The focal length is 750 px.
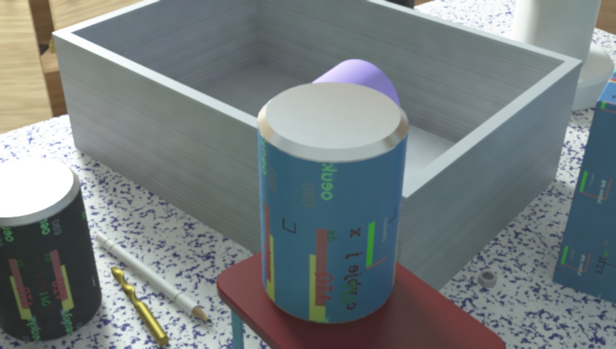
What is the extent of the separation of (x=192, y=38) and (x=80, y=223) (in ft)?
1.116

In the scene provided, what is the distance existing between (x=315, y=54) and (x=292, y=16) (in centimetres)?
4.9

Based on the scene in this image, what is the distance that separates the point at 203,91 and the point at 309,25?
13.7cm

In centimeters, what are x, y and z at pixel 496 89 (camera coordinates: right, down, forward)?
(17.2, -7.7, 68.7)

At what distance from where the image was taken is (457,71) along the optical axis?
70.6 cm

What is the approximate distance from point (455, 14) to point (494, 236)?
0.486 m

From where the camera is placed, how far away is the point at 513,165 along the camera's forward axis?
1.956ft

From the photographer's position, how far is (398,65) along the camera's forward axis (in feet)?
2.459

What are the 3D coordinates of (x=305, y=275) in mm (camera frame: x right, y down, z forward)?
(-1, 51, 380)

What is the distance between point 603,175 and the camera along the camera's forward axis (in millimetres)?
515

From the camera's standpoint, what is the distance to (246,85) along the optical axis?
0.842 m

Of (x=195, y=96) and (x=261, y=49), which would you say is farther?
(x=261, y=49)

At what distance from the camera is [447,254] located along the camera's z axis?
21.96 inches

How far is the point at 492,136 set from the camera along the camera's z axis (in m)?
0.539

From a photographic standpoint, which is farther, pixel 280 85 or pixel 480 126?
pixel 280 85

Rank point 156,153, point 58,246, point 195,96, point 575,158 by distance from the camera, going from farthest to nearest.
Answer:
1. point 575,158
2. point 156,153
3. point 195,96
4. point 58,246

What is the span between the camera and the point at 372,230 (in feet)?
1.209

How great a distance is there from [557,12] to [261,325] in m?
0.524

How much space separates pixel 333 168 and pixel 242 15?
0.530m

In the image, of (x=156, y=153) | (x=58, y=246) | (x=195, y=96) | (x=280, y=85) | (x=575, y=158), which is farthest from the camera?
(x=280, y=85)

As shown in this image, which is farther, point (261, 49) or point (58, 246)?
point (261, 49)

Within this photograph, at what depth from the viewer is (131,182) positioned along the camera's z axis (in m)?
0.689

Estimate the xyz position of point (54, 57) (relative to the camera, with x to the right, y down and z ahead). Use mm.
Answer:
(-731, -337, 2175)
